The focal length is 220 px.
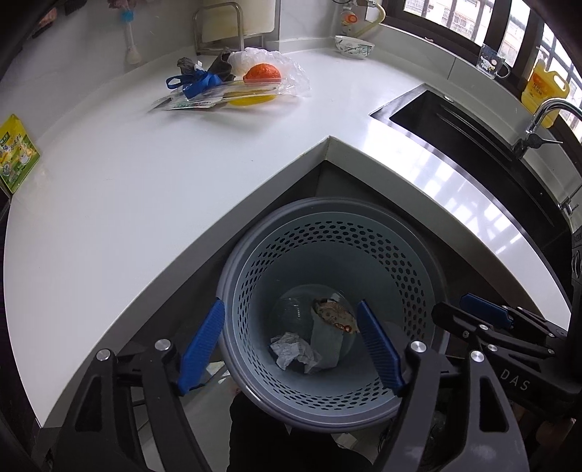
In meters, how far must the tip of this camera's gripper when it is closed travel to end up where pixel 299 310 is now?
0.317

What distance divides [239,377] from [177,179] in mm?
192

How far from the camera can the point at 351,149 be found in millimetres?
222

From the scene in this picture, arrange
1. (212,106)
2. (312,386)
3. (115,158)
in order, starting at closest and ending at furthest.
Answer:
(115,158) → (212,106) → (312,386)

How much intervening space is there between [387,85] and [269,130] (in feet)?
1.111

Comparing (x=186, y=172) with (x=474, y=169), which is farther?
(x=474, y=169)

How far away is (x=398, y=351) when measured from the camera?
0.235ft

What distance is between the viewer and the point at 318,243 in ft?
1.094

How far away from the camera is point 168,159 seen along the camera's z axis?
0.199m

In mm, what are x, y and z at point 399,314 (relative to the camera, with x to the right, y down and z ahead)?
(168, 110, 304)

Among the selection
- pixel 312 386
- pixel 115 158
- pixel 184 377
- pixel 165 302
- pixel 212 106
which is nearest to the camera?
pixel 184 377

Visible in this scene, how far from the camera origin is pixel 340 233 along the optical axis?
31.4 cm

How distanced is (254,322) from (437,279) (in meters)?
0.258

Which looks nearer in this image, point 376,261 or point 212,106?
point 212,106

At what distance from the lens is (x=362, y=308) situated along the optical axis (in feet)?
0.344

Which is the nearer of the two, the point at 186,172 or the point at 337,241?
the point at 186,172

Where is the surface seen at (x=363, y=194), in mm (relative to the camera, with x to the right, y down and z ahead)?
(94, -63, 272)

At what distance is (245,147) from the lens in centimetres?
20.9

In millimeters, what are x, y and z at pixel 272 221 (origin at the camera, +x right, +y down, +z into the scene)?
(-20, -24, 242)

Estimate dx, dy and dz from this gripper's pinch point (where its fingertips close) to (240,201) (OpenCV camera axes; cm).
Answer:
(-4.1, -6.9, 4.5)

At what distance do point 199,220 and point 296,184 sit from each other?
132 millimetres

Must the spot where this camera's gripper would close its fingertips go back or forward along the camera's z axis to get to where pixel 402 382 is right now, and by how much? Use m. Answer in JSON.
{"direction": "back", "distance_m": 0.072}

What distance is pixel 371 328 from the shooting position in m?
0.092

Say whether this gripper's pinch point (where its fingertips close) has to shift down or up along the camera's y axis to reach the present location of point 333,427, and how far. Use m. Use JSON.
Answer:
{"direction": "down", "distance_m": 0.136}

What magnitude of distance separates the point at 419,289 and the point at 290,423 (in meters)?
0.229

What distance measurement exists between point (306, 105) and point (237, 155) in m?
0.140

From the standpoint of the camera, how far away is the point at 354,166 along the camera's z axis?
23.8 centimetres
